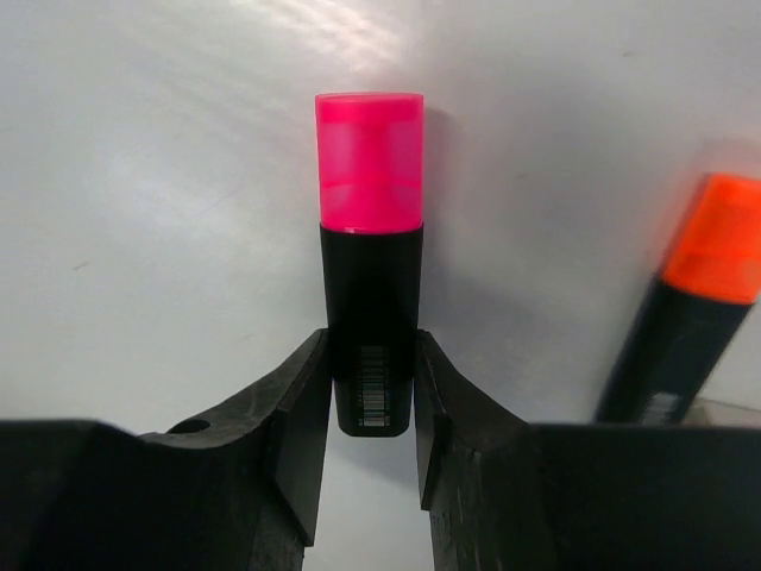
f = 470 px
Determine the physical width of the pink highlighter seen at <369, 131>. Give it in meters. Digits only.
0.027
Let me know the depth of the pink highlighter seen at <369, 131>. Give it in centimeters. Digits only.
11.1
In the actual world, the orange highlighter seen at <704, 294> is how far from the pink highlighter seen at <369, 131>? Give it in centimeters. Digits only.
10.3
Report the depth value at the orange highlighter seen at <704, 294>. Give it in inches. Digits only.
5.1
